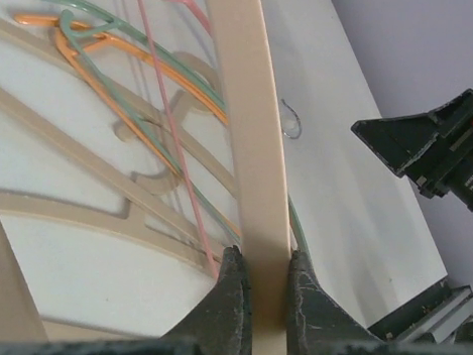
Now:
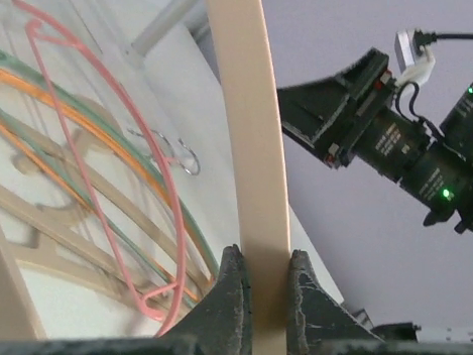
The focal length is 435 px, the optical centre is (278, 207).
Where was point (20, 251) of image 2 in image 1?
[109, 222]
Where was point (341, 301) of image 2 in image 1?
[443, 275]
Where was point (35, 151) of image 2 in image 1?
[132, 118]
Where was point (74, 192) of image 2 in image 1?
[166, 159]
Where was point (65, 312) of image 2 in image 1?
[147, 280]
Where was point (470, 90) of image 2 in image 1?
moved
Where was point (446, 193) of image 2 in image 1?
moved
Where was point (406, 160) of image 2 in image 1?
moved
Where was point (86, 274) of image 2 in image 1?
[170, 244]
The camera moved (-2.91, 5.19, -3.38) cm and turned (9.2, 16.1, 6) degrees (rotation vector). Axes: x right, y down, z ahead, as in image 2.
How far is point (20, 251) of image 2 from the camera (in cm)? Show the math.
Same point in image 1: (109, 222)
Lens distortion: small
Corrected for the turn = (109, 222) rotated by (-9.2, -16.1, -6) degrees = (-53, 331)
Shift in y = 331 − 251 = 80 px
Pixels from centre = 331 − 207 = 124 px
Depth = (focal length × move down − pixels from centre × move ahead) / shift = (435 × 5.19 − 124 × (-3.38)) / 80 = (2257.65 − (-419.12)) / 80 = 2676.77 / 80 = 33.5 cm
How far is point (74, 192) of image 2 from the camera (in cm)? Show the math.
Same point in image 1: (166, 159)
Lens distortion: small
Corrected for the turn = (166, 159) rotated by (-9.2, -16.1, -6) degrees = (21, 248)
Shift in y = 248 − 192 = 56 px
Pixels from centre = 248 − 207 = 41 px
Depth = (focal length × move down − pixels from centre × move ahead) / shift = (435 × 5.19 − 41 × (-3.38)) / 56 = (2257.65 − (-138.58)) / 56 = 2396.23 / 56 = 42.8 cm
